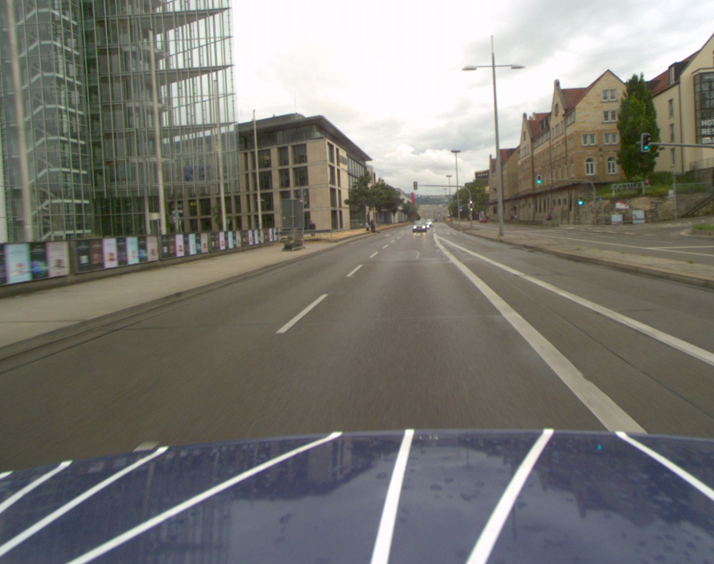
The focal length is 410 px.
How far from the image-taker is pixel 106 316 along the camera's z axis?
8.04 meters

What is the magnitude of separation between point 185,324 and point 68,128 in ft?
184

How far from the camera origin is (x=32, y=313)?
28.7 ft

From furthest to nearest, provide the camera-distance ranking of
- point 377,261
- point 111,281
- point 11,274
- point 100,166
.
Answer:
point 100,166 → point 377,261 → point 111,281 → point 11,274

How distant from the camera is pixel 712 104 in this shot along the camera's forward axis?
38607 mm

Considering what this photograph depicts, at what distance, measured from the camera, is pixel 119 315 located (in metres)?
8.15

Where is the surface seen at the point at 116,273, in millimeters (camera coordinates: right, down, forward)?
(-7032, -370, 13425)

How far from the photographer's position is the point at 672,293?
25.2ft

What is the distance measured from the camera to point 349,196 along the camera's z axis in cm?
7758

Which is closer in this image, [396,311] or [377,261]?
[396,311]

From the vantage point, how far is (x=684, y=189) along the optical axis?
3822 cm

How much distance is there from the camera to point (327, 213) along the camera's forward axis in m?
65.5

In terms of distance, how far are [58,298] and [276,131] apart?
6763cm

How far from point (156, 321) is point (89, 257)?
18.3 feet

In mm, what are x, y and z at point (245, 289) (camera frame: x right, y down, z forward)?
(-2821, 133, 11461)

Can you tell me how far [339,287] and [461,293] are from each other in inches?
129

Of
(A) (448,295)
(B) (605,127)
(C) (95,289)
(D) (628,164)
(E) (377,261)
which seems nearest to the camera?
(A) (448,295)

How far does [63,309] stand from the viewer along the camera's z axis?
8.91 meters

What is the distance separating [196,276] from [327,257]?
23.6ft

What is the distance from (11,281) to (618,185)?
160 feet

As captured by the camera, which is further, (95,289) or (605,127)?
(605,127)

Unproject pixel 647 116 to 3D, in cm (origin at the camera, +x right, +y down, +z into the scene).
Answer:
(3298, -1854, 4055)

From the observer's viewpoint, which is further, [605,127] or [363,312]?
[605,127]
